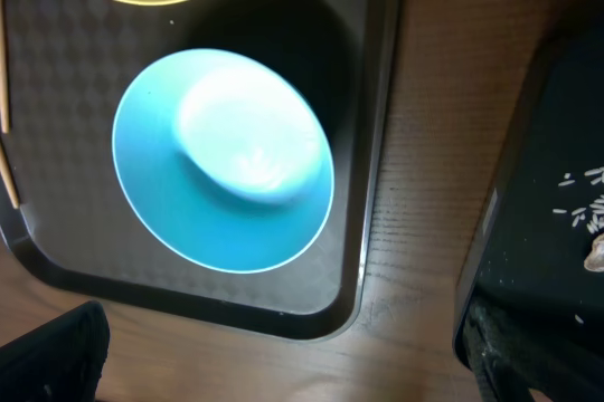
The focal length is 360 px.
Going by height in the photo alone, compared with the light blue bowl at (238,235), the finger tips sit lower.
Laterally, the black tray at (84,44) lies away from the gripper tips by 121 mm left.
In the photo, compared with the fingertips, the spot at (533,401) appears lower.
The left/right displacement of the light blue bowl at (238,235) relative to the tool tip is 25 mm left.
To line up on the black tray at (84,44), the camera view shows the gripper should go up.
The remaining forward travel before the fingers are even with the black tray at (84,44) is 169 mm.
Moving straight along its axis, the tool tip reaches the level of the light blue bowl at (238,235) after 125 mm.
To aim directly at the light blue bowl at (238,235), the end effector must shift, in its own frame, down.
